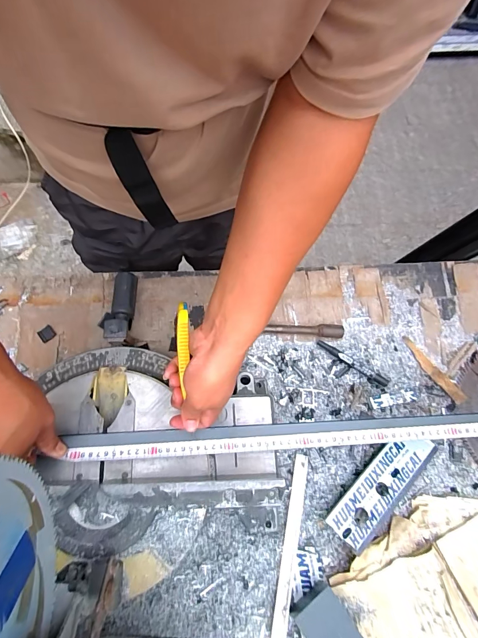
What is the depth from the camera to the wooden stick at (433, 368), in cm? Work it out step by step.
Opposite edges: (403, 340), (464, 401)
Physical size across the line of sight ~ 15.1 cm
Size in the image = sqrt((464 - 403)**2 + (401 - 340)**2) = 86 px
Focal length ~ 340 px
Depth = focal length * physical size / size in the image = 340 * 15.1 / 86 = 59.7 cm
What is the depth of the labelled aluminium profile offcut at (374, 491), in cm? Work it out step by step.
Opposite edges: (428, 440), (345, 543)
Physical size across the line of sight ~ 20.0 cm
Size in the image = sqrt((428 - 345)**2 + (543 - 440)**2) = 132 px
Depth = focal length * physical size / size in the image = 340 * 20.0 / 132 = 51.5 cm
